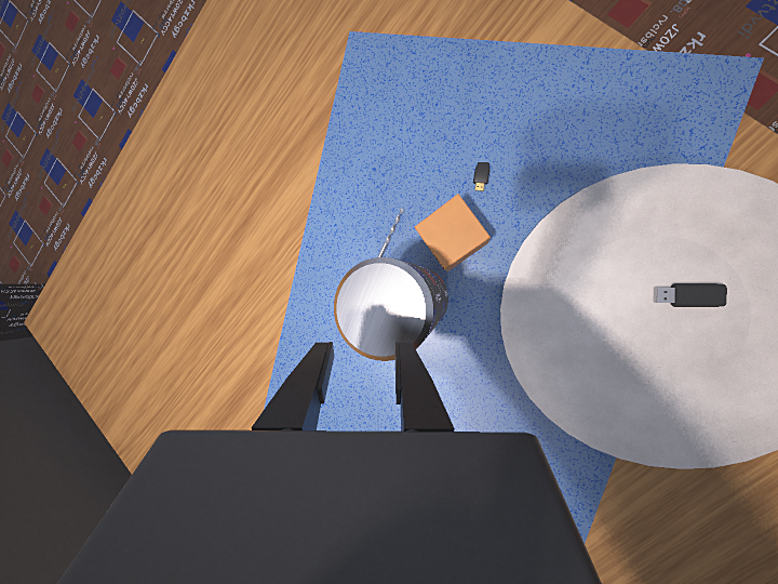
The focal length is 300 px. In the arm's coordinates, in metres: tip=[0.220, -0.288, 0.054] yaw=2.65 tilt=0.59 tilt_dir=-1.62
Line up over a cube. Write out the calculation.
Cube: pixel (453, 233)
Spot straight below the gripper: (395, 329)
Error right in the picture: about 0.028 m
Error up in the picture: about 0.070 m
Picture right, in the arm's axes = (cos(yaw), sin(yaw)) = (cos(2.65), sin(2.65)) = (-0.882, 0.472)
Picture up, in the arm's axes = (-sin(yaw), cos(yaw)) = (-0.472, -0.882)
Move = error right * picture right + error up * picture up = 0.028 * (-0.882, 0.472) + 0.070 * (-0.472, -0.882) = (-0.058, -0.049) m
New position = tip + move = (0.220, -0.288) + (-0.058, -0.049) = (0.162, -0.337) m
Distance to move = sqrt((-0.058)^2 + (-0.049)^2) = 0.076 m
Already lined up (within 0.02 m)? 0.076 >= 0.02, so no
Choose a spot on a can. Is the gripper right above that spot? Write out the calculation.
Can: pixel (388, 306)
Spot straight below the gripper: (395, 329)
Error right in the picture: about -0.005 m
Error up in the picture: about 0.014 m
Picture right, in the arm's axes = (cos(yaw), sin(yaw)) = (cos(2.65), sin(2.65)) = (-0.882, 0.472)
Picture up, in the arm's axes = (-sin(yaw), cos(yaw)) = (-0.472, -0.882)
Move = error right * picture right + error up * picture up = -0.005 * (-0.882, 0.472) + 0.014 * (-0.472, -0.882) = (-0.002, -0.015) m
New position = tip + move = (0.220, -0.288) + (-0.002, -0.015) = (0.218, -0.303) m
Distance to move = sqrt((-0.002)^2 + (-0.015)^2) = 0.015 m
Lined up (within 0.02 m)? 0.015 < 0.02, so yes
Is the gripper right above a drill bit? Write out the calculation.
Drill bit: pixel (391, 230)
Spot straight below the gripper: (395, 329)
Error right in the picture: about -0.036 m
Error up in the picture: about 0.080 m
Picture right, in the arm's axes = (cos(yaw), sin(yaw)) = (cos(2.65), sin(2.65)) = (-0.882, 0.472)
Picture up, in the arm's axes = (-sin(yaw), cos(yaw)) = (-0.472, -0.882)
Move = error right * picture right + error up * picture up = -0.036 * (-0.882, 0.472) + 0.080 * (-0.472, -0.882) = (-0.006, -0.088) m
New position = tip + move = (0.220, -0.288) + (-0.006, -0.088) = (0.214, -0.376) m
Distance to move = sqrt((-0.006)^2 + (-0.088)^2) = 0.088 m
Lined up (within 0.02 m)? 0.088 >= 0.02, so no
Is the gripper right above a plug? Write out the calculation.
Plug: pixel (481, 175)
Spot straight below the gripper: (395, 329)
Error right in the picture: about 0.050 m
Error up in the picture: about 0.127 m
Picture right, in the arm's axes = (cos(yaw), sin(yaw)) = (cos(2.65), sin(2.65)) = (-0.882, 0.472)
Picture up, in the arm's axes = (-sin(yaw), cos(yaw)) = (-0.472, -0.882)
Move = error right * picture right + error up * picture up = 0.050 * (-0.882, 0.472) + 0.127 * (-0.472, -0.882) = (-0.104, -0.088) m
New position = tip + move = (0.220, -0.288) + (-0.104, -0.088) = (0.116, -0.376) m
Distance to move = sqrt((-0.104)^2 + (-0.088)^2) = 0.136 m
Lined up (within 0.02 m)? 0.136 >= 0.02, so no
